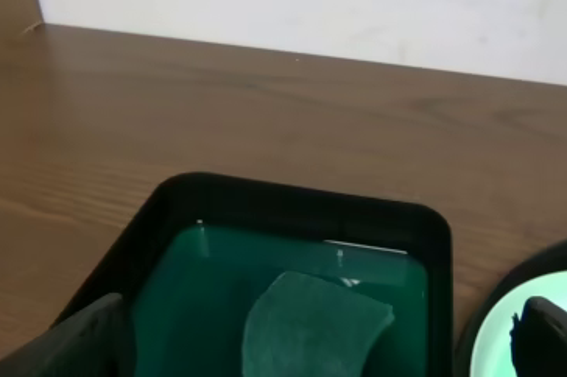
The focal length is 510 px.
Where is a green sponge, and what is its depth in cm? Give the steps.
Location: (316, 324)
Edge pixels: (244, 342), (360, 375)
Span in the image = √((360 − 244)² + (375 − 342)²) = 121 px
True span ≈ 6.0 cm
Distance from the camera = focal length × true span / span in the image = 510 × 6.0 / 121 = 25.3 cm
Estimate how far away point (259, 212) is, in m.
0.350
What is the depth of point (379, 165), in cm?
43.3
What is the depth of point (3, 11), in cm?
62.7
